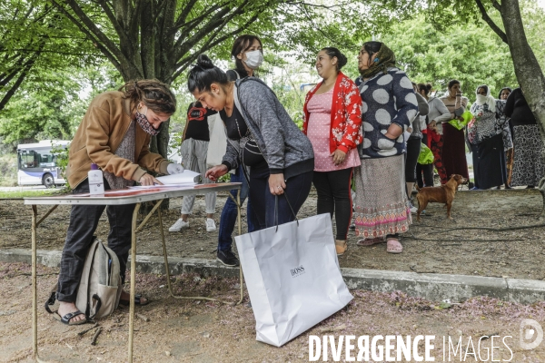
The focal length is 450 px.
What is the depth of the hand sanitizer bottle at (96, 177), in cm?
277.7
